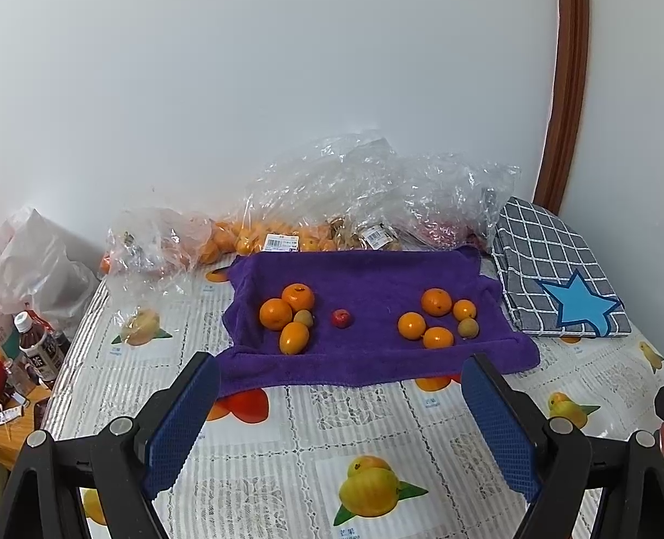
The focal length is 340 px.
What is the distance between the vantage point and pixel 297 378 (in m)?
0.34

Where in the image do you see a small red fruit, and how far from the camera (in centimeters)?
[340, 318], 41.3 centimeters

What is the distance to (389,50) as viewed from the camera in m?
0.51

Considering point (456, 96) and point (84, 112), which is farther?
point (456, 96)

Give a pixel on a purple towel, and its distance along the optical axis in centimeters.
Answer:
[374, 285], 49.4 centimeters

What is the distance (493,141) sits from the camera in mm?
642

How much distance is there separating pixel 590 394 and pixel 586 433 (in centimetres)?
6.6

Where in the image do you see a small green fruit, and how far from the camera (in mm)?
(303, 319), 406 mm

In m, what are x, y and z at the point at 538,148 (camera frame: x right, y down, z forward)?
(0.503, -0.294, 0.669)

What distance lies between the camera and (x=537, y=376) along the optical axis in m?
0.35

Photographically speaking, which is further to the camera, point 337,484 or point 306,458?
point 306,458

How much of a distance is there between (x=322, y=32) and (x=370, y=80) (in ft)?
0.41

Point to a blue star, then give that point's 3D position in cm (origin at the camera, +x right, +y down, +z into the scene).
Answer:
(583, 305), at (40.3, 5.9, 42.5)

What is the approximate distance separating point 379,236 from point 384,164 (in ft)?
0.45

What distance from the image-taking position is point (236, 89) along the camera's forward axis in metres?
0.50

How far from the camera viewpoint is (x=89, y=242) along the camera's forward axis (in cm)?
57.7

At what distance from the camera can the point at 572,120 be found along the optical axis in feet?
1.89

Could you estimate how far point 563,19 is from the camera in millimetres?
467

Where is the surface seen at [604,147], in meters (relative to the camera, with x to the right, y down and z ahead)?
(0.596, -0.265, 0.516)

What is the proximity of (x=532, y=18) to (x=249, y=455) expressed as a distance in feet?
3.02

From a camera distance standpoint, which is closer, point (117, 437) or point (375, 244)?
point (117, 437)
